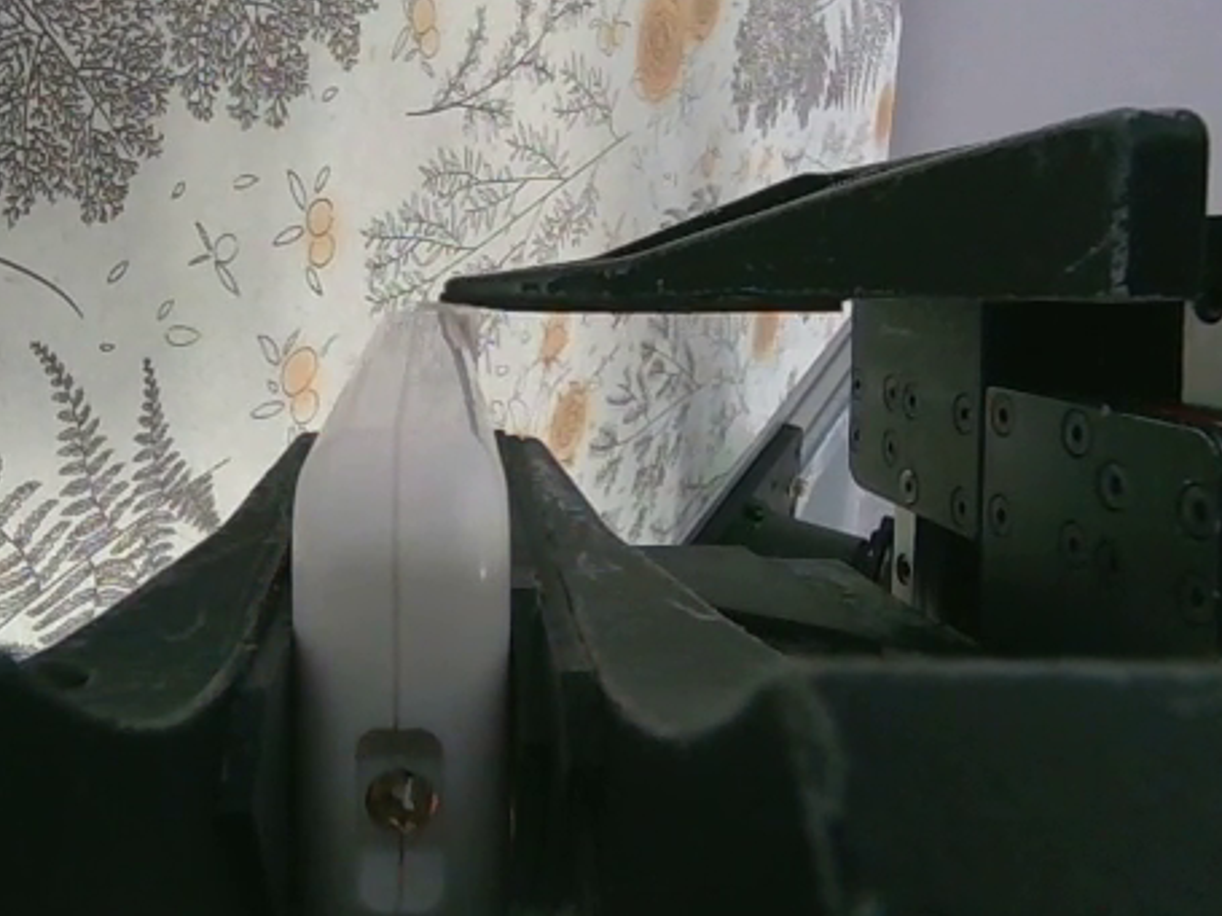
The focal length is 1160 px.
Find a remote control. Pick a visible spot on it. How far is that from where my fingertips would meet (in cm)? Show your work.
Where the fingertips would meet: at (428, 461), depth ≈ 14.9 cm
Remote control: at (398, 560), depth ≈ 8.8 cm
Forward = object depth - fingertip depth = 8.8 - 14.9 = -6.1 cm
Right of the fingertips ≈ -0.1 cm
Down from the fingertips ≈ 0.0 cm
Distance = sqrt(forward^2 + right^2 + down^2) = sqrt((-6.1)^2 + (-0.1)^2 + 0.0^2) = 6.1 cm
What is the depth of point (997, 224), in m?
0.145
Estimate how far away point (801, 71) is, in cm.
56.5
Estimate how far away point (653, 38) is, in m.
0.411
